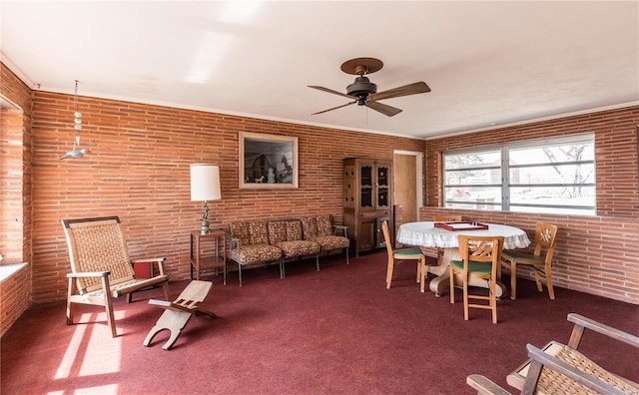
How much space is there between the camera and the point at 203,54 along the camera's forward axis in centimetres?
278

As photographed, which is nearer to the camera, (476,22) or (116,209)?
(476,22)

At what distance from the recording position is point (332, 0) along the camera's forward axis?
6.55 feet

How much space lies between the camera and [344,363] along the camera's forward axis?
2318mm

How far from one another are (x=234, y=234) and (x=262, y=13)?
3.29 metres

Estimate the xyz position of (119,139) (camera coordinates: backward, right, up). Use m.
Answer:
(-4.01, -2.62, 0.76)

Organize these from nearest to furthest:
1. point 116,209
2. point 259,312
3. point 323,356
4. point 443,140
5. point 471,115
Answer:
point 323,356, point 259,312, point 116,209, point 471,115, point 443,140

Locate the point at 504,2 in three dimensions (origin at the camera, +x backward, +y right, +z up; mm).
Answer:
(-2027, 1224, 1290)

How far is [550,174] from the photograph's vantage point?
545 cm

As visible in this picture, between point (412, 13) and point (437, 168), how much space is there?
552 centimetres

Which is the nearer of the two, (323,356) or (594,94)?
(323,356)

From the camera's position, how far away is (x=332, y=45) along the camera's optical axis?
8.57ft

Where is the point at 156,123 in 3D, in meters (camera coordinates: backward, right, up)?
(-4.26, -2.27, 1.03)

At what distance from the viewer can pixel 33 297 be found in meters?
3.54

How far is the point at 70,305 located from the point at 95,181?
5.29 feet

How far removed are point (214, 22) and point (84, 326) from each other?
3.03 metres

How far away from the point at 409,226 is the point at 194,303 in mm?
2775

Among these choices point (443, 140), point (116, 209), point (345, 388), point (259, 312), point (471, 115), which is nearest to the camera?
point (345, 388)

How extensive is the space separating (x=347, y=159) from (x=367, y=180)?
0.57 m

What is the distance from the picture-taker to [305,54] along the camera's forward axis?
279 centimetres

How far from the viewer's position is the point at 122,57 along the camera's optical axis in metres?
2.83

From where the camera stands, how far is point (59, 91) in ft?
12.0

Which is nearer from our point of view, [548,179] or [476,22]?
[476,22]
